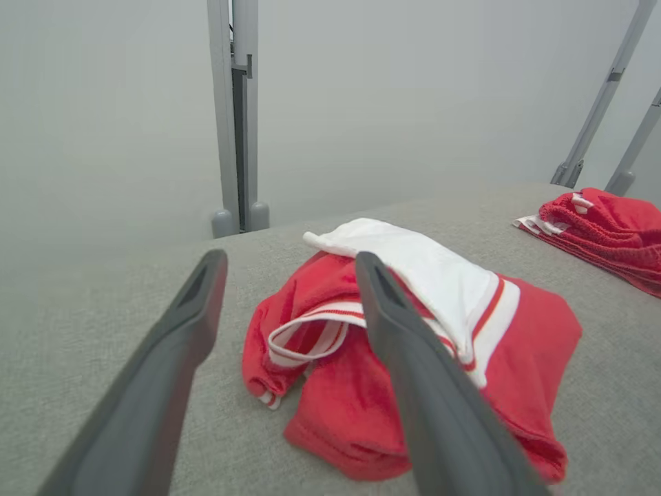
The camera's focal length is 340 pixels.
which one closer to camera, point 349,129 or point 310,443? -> point 310,443
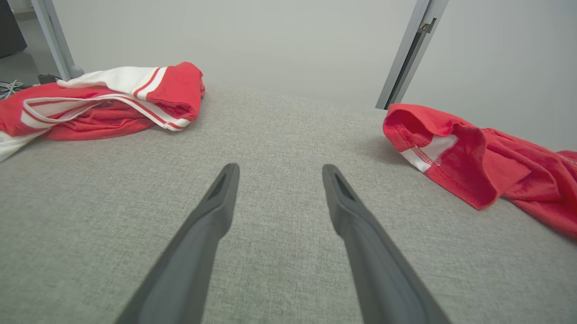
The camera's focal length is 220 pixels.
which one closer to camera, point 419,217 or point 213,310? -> point 213,310
